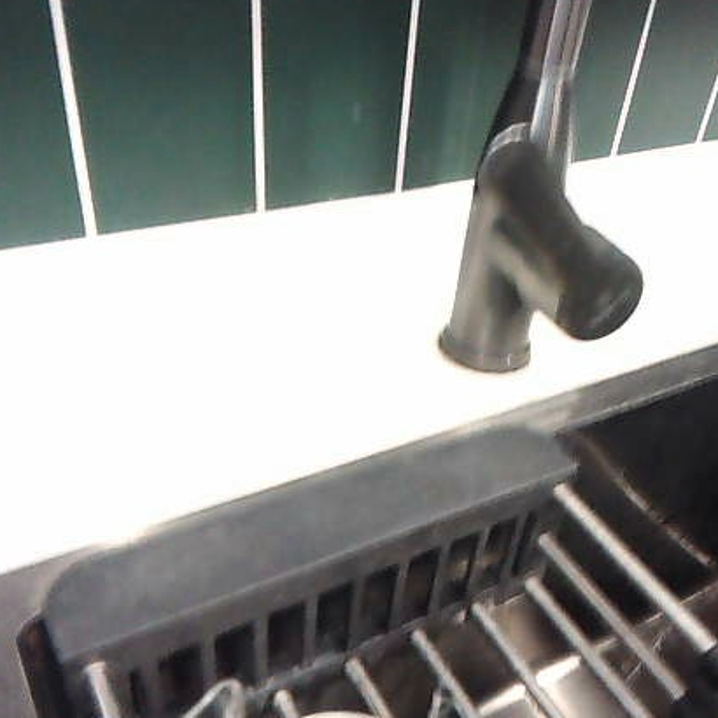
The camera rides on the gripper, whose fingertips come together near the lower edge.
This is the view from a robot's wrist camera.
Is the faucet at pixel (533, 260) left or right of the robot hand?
Right.
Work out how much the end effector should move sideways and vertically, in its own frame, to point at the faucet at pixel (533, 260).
Right by 5.4 centimetres, down by 2.6 centimetres.
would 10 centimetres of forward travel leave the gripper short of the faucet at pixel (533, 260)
Yes.
